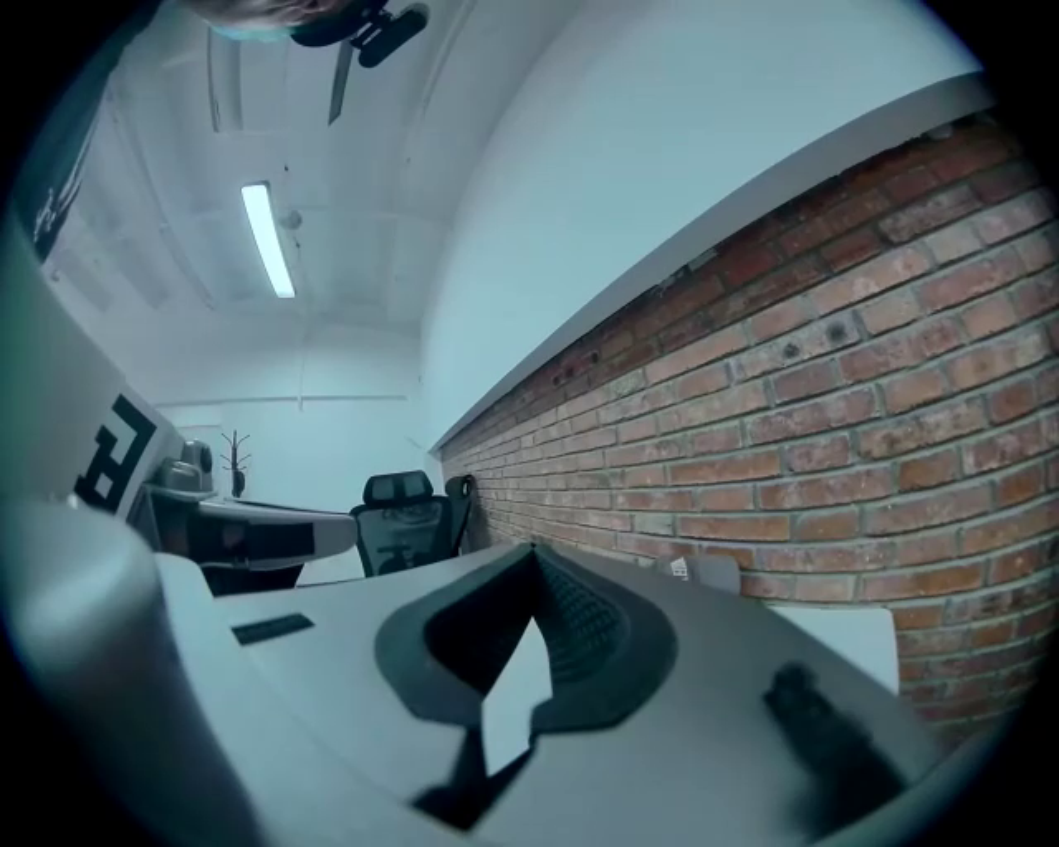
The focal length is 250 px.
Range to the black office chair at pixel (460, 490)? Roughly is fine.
1591 mm
